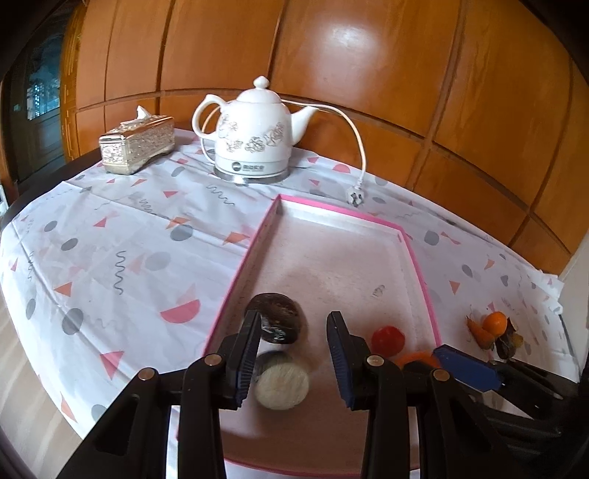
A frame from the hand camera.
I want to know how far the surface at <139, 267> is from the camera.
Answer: 206 millimeters
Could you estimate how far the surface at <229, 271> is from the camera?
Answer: 228 millimeters
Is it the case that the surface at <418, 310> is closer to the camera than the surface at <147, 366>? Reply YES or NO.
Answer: NO
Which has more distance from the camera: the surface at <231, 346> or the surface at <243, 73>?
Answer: the surface at <243, 73>
